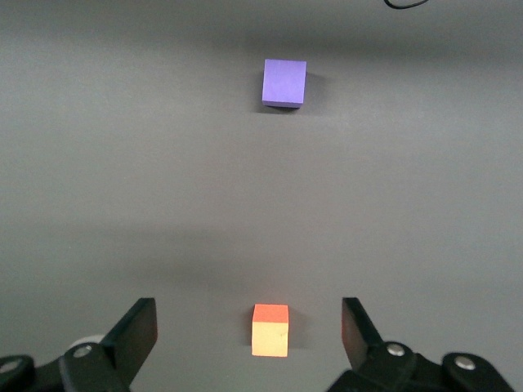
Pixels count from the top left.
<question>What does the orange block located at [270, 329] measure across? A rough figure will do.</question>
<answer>about 0.06 m</answer>
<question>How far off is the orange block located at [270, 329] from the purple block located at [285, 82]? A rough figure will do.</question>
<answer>about 0.39 m</answer>
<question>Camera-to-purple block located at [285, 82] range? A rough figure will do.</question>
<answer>about 0.46 m</answer>
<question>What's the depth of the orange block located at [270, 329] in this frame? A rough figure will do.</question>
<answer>about 0.52 m</answer>
